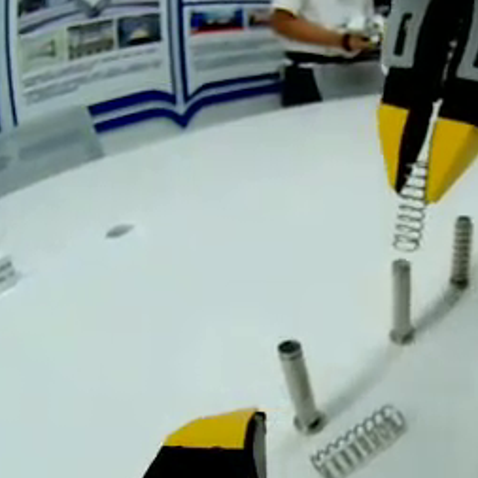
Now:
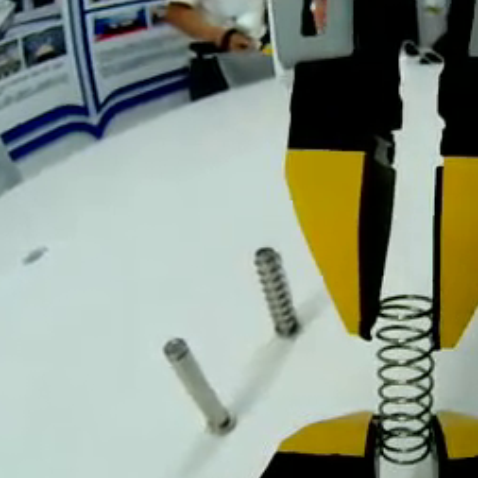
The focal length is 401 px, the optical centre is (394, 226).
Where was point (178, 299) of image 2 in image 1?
[272, 298]
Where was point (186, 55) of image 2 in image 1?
[279, 61]
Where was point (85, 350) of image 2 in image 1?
[169, 331]
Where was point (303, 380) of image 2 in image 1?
[393, 393]
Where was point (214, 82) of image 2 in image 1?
[307, 92]
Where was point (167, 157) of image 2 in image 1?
[260, 159]
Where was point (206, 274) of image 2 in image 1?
[302, 279]
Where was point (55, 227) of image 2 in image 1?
[142, 207]
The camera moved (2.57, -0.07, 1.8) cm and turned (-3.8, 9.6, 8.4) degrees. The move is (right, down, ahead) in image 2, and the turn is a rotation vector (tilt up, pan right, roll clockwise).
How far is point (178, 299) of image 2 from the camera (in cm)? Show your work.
In image 1: (272, 298)
Lens distortion: too large to triangulate
Depth by eye: about 26.9 cm
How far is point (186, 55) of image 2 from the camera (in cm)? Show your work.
In image 1: (279, 61)
Lens distortion: too large to triangulate
Depth by eye: about 214.6 cm
